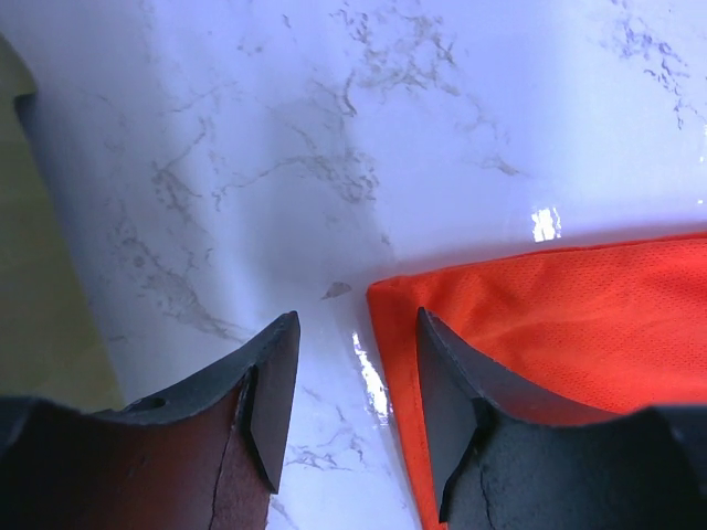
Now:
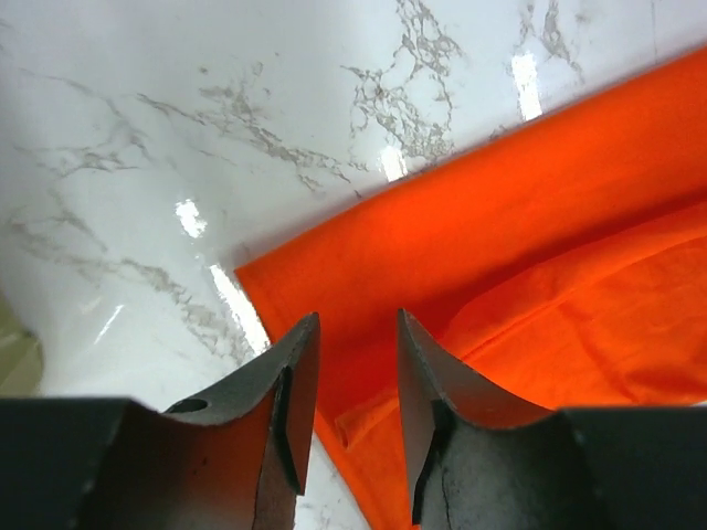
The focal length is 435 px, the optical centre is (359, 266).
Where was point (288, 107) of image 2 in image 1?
hidden
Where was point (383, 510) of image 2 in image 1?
out of view
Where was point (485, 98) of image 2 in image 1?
out of view
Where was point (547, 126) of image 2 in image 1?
out of view
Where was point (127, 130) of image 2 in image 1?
[349, 436]
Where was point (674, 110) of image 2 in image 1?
out of view
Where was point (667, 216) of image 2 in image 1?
out of view
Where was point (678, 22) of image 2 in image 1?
out of view
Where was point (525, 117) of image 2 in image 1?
out of view
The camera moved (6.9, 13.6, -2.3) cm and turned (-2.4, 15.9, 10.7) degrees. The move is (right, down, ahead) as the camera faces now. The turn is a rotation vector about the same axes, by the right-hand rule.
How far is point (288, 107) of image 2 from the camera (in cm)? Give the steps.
In image 1: hidden, so can't triangulate
Depth by eye: about 22.3 cm
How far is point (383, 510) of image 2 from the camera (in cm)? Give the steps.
In image 1: out of view, so can't triangulate
Depth by eye: about 32.3 cm
